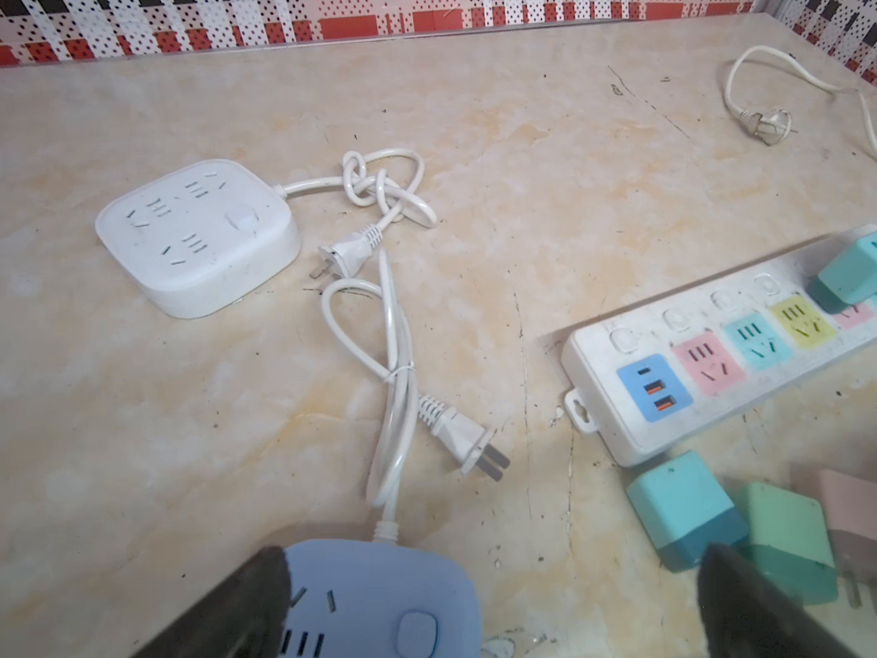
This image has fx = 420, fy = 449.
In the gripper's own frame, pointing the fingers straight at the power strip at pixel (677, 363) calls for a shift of 11.2 centimeters right and 4.2 centimeters down.
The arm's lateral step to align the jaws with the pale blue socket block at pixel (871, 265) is 23.4 centimeters right.
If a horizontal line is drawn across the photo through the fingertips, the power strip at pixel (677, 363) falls above it.
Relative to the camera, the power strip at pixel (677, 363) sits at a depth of 25.2 centimeters.
